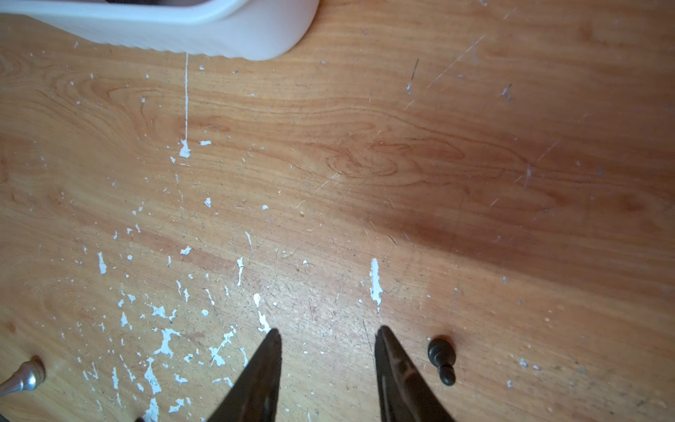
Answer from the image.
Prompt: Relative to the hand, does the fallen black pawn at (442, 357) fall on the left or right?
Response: Right

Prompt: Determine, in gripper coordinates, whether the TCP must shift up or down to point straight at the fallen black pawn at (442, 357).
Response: Down

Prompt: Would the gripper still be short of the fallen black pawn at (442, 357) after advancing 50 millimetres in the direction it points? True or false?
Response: False

